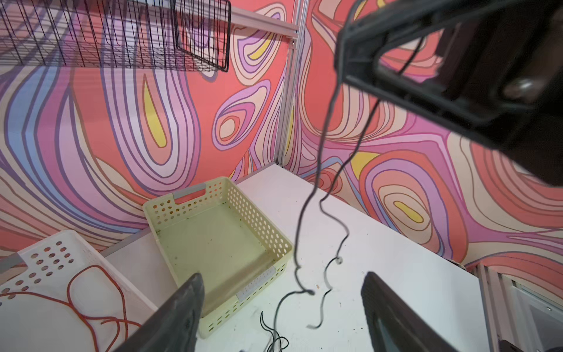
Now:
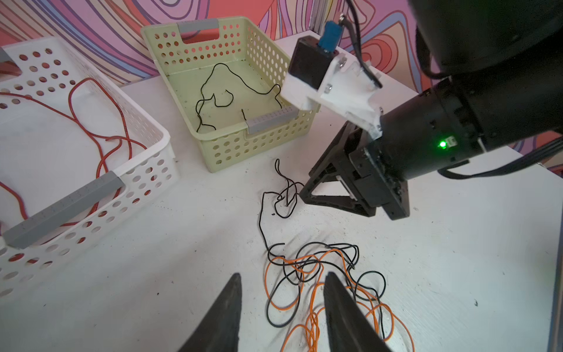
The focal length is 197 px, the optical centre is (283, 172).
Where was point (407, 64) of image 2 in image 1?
[350, 189]
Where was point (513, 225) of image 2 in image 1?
[453, 336]
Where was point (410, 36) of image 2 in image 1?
[347, 171]
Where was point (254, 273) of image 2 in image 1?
out of view
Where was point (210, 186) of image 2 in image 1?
out of view
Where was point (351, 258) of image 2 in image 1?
out of view
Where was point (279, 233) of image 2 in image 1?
out of view
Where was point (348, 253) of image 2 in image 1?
out of view
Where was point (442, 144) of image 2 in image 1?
hidden
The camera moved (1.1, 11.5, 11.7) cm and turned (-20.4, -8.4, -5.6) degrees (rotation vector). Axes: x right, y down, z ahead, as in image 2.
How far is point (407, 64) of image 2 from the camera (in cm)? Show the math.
Match in image 1: (350, 189)
Lens distortion: small, but non-square pixels can throw off triangulation
Depth by eye ~ 55.1 cm
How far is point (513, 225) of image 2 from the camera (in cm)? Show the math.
Match in image 1: (453, 336)
Lens distortion: small, but non-square pixels can throw off triangulation
Depth by eye ~ 31.6 cm
